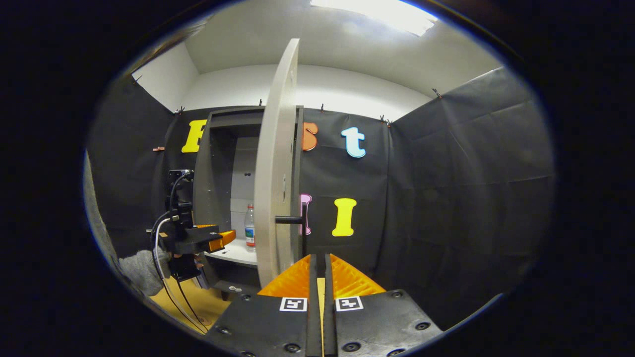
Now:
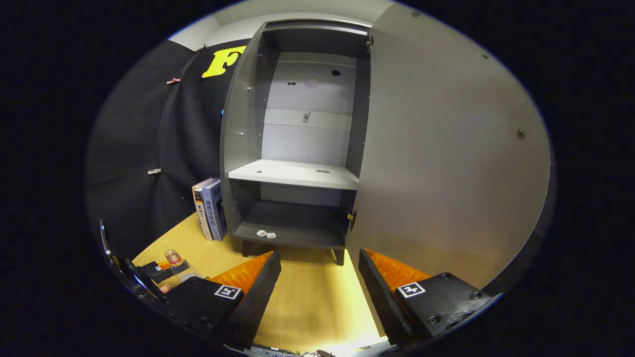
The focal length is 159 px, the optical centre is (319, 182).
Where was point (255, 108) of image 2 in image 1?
[218, 199]
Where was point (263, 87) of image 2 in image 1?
[224, 177]
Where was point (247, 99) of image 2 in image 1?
[210, 196]
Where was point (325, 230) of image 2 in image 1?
hidden
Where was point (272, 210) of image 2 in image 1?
[242, 273]
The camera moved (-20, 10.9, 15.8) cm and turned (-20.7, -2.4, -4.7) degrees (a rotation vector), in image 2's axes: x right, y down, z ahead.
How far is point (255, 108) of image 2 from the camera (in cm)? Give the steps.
In image 1: (218, 199)
Lens distortion: too large to triangulate
Estimated depth ~ 44.5 cm
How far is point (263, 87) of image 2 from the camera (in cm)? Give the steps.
In image 1: (224, 177)
Lens distortion: too large to triangulate
Estimated depth ~ 45.3 cm
